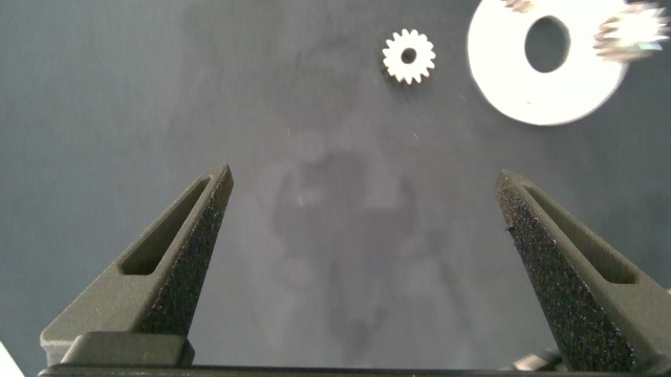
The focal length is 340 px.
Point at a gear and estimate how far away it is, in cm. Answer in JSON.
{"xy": [409, 53], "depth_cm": 30.4}
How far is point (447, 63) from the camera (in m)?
0.312
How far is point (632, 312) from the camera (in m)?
0.069
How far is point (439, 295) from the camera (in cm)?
33.6
